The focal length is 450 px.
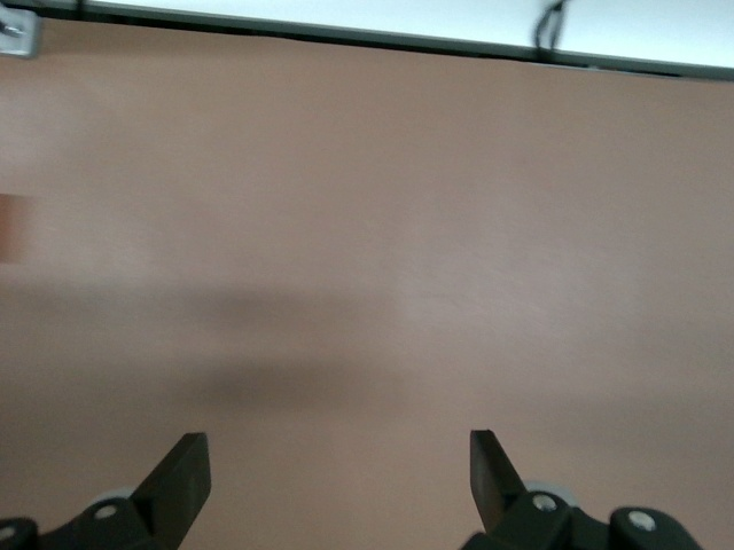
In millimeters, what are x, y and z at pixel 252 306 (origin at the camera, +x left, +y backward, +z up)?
(101, -384, -26)

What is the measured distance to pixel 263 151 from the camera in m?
0.39

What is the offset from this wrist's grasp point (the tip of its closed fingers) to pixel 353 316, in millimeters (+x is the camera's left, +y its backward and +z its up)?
(3, -219, 25)

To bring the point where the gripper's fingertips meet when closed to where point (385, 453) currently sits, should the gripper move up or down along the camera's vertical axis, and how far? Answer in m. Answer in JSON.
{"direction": "down", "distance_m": 0.090}

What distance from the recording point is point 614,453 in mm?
377

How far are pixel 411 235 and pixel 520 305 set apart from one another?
112 millimetres

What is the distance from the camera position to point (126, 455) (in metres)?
0.38

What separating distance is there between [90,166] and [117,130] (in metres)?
0.04

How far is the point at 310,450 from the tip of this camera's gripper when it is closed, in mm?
234

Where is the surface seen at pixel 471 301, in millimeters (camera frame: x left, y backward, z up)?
(-88, -384, -22)

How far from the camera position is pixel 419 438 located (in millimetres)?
377

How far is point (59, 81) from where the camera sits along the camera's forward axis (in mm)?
395

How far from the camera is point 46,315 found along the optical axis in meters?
0.38

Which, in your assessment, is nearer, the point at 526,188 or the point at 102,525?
the point at 102,525

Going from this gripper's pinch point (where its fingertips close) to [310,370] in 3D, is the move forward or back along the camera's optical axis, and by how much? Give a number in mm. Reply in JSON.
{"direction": "forward", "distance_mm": 217}

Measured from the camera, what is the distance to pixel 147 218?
388 mm

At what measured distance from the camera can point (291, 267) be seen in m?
0.39

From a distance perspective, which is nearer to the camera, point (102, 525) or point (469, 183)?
point (102, 525)

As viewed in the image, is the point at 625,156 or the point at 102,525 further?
the point at 625,156

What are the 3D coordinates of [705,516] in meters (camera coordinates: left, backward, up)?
(-0.285, -0.373, -0.203)

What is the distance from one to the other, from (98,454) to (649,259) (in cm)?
50.7

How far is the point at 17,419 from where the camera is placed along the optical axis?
0.38 meters

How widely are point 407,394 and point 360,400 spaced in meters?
0.04

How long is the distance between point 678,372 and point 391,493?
26.8 cm

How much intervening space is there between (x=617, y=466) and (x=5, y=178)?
59.1 centimetres
